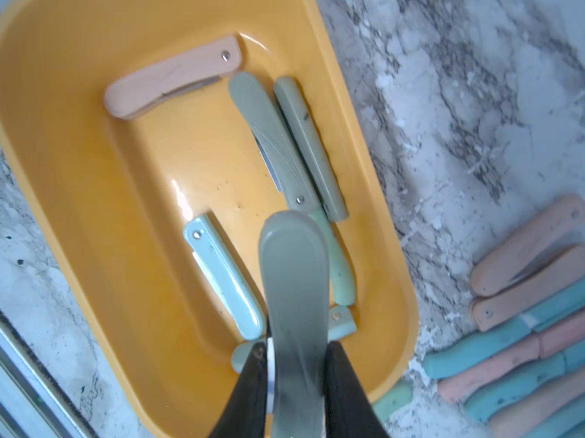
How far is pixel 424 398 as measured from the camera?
214mm

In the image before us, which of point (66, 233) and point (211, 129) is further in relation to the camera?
point (211, 129)

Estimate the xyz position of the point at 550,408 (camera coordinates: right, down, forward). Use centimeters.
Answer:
(21.1, 14.5, 20.4)

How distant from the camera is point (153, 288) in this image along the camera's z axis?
0.163 m

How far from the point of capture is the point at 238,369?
18.5 cm

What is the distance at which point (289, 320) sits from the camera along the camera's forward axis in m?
0.078

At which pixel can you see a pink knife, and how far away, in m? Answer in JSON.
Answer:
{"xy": [172, 75], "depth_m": 0.167}

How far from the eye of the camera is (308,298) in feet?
0.251

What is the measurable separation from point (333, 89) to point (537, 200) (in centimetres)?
19.6

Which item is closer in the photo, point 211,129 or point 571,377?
point 211,129

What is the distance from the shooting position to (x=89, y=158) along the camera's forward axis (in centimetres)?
15.2

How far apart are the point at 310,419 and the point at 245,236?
4.87 inches

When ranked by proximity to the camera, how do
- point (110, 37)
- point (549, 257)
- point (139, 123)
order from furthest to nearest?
point (549, 257), point (139, 123), point (110, 37)

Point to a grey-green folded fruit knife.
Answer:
(294, 283)

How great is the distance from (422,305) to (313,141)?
153mm

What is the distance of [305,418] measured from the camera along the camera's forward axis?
83 mm

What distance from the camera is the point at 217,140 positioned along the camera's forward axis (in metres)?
0.179

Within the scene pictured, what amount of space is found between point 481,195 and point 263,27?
0.201 m

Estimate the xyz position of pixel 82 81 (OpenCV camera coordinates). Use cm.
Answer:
(-13.1, -7.9, 15.0)
